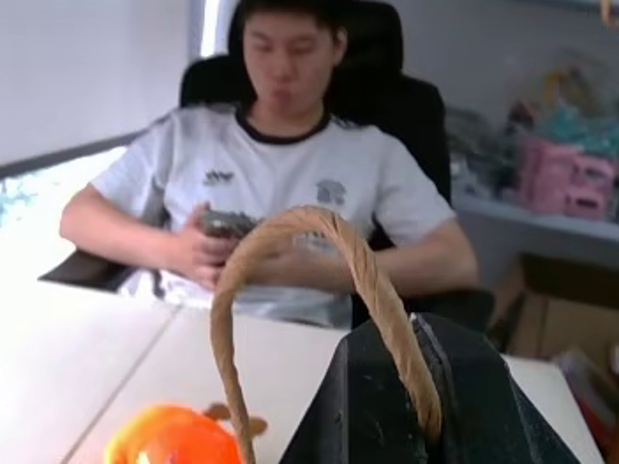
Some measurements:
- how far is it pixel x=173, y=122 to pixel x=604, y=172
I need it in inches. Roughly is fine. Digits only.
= 36
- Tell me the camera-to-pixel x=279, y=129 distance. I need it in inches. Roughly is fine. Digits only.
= 43
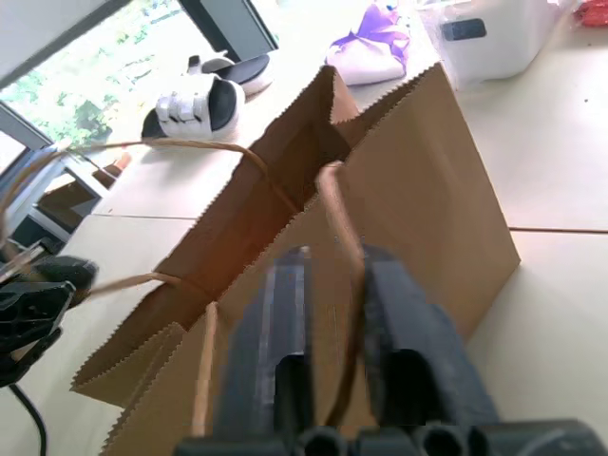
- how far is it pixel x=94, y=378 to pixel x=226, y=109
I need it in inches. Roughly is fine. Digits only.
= 18
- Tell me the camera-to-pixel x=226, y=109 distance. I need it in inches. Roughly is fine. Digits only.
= 22
